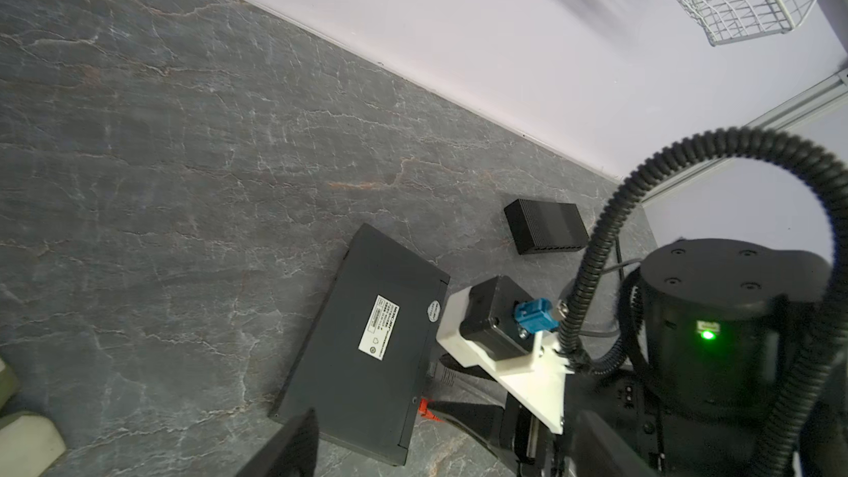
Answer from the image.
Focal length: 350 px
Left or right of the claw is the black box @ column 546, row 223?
Right
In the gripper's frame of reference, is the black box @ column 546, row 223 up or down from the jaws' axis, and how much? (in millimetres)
108 mm down
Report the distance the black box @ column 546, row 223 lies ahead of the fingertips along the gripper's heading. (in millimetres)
372 mm
